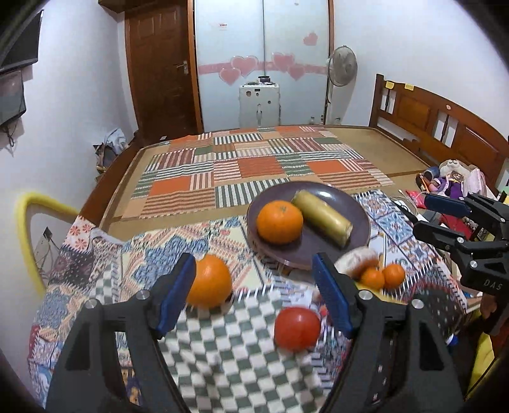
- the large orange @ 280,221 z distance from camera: 25.2 centimetres
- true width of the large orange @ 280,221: 6.2 centimetres
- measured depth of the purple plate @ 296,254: 25.7 centimetres
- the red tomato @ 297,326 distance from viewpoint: 15.1 centimetres
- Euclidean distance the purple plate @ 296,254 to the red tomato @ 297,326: 11.6 centimetres
